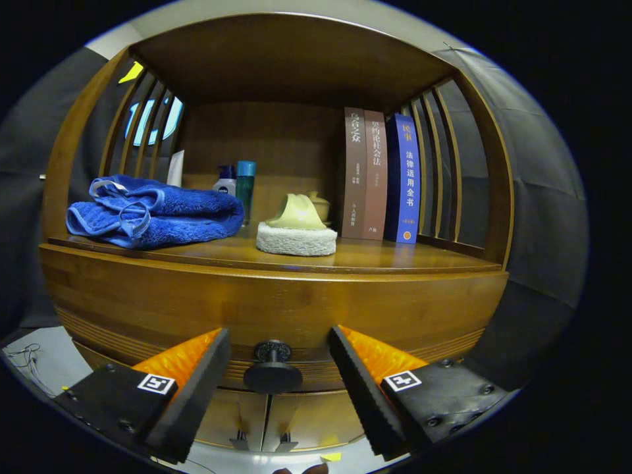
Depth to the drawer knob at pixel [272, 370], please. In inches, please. 3.9 in
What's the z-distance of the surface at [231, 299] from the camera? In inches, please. 4.9 in
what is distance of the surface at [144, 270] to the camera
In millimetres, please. 110 mm
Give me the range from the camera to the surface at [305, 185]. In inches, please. 19.0 in
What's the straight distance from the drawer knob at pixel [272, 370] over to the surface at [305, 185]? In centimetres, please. 44.3 cm
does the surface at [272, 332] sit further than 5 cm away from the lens yes
